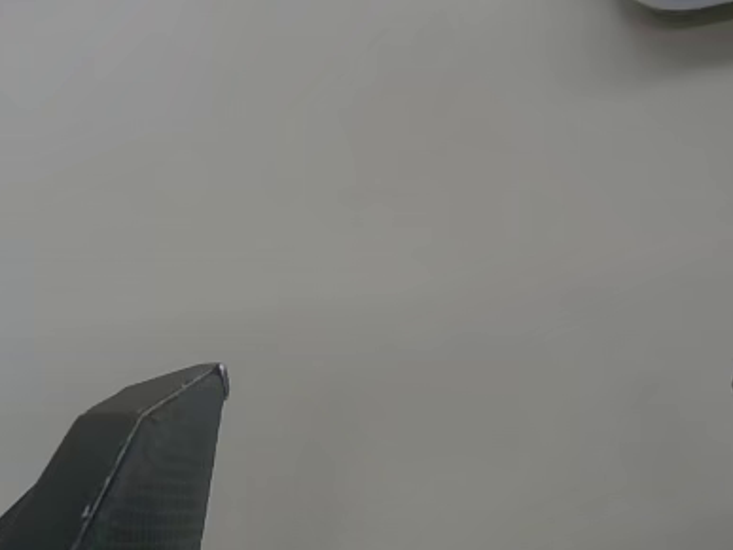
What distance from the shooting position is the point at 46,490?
0.064 m

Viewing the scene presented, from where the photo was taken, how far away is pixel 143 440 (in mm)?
72

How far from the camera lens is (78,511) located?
6.1cm

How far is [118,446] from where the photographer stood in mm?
68
